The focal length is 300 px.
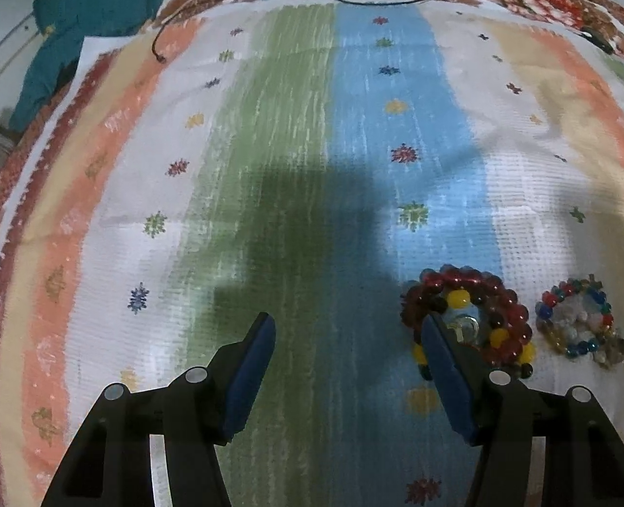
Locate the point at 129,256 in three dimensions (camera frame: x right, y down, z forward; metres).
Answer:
(-0.144, 0.003, 0.203)

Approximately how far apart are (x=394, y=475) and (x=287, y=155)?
229mm

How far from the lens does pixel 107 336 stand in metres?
0.179

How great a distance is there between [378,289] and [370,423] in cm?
7.8

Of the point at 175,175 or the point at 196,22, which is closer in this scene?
the point at 175,175

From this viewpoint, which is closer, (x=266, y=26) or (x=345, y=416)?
(x=345, y=416)

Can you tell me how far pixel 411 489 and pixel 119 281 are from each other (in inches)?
9.48

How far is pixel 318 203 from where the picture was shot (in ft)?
0.662

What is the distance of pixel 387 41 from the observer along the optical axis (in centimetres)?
27.7

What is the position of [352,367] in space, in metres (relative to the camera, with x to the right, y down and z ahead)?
(0.022, 0.064, 0.157)

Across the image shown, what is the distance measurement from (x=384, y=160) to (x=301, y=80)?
0.432 feet

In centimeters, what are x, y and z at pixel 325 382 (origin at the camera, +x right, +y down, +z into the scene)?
(0.6, 7.1, 15.5)

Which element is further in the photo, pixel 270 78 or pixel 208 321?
pixel 270 78

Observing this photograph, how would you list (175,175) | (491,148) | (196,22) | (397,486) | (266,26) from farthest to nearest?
(196,22) → (266,26) → (175,175) → (491,148) → (397,486)

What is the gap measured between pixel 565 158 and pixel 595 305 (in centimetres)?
13.3

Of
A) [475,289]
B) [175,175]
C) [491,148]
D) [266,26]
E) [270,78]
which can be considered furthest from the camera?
[266,26]

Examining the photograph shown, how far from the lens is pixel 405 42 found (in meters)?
0.272

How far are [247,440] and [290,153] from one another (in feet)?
0.657

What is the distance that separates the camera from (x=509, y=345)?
133 millimetres

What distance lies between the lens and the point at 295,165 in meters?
0.217

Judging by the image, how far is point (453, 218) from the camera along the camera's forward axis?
18.2 centimetres

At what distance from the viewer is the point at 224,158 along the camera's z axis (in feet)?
0.754

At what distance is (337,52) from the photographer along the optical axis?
0.902 ft
